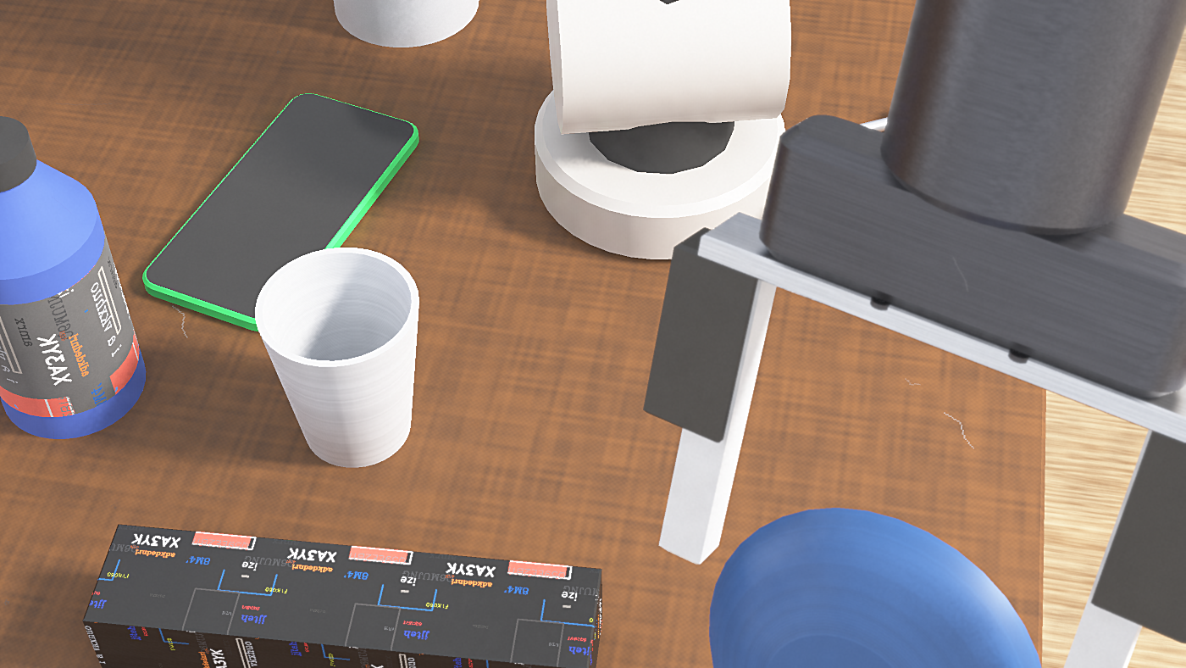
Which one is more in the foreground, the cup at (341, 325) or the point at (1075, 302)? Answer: the point at (1075, 302)
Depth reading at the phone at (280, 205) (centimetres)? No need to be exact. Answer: 83 cm
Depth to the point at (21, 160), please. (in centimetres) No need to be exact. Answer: 65 cm
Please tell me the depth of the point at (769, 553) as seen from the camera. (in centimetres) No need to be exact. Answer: 45 cm
